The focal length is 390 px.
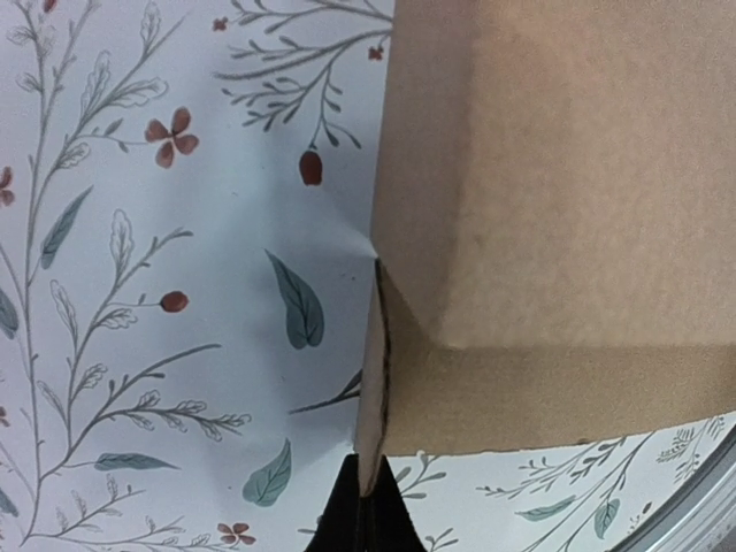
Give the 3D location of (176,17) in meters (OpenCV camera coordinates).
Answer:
(-0.047, -0.063, 0.077)

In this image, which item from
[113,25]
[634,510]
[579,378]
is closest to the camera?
[113,25]

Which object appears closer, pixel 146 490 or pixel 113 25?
pixel 113 25

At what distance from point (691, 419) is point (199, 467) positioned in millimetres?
202

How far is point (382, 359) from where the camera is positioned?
3.93 inches

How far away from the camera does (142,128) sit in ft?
0.272

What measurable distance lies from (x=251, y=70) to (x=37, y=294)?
0.090m

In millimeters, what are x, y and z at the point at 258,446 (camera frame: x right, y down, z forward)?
(-32, 53, 107)

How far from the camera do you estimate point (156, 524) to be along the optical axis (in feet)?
0.371

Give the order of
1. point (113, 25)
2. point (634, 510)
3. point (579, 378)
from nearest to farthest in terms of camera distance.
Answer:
1. point (113, 25)
2. point (579, 378)
3. point (634, 510)

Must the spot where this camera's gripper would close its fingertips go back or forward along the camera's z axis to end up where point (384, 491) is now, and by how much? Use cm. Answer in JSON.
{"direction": "back", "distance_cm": 1.9}

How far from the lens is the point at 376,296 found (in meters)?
0.098

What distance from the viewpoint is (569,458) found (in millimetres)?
121

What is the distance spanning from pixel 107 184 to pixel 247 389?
0.220 ft

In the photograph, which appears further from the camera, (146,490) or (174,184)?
(146,490)

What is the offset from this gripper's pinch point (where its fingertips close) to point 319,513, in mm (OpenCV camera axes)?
(-16, 30, 23)

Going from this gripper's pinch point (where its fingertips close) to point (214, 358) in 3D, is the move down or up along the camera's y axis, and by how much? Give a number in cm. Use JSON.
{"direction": "up", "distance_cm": 2.9}

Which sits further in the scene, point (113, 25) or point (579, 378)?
point (579, 378)

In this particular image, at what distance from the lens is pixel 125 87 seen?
80mm

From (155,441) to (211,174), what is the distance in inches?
3.30

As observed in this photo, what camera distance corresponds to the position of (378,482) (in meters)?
0.077

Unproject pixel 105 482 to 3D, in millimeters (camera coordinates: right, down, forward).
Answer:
(-95, 78, 107)

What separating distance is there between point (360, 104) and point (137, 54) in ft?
0.195

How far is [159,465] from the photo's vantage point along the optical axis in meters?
0.106

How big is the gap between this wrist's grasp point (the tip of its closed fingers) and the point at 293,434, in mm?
26

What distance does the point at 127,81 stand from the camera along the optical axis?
7.9cm
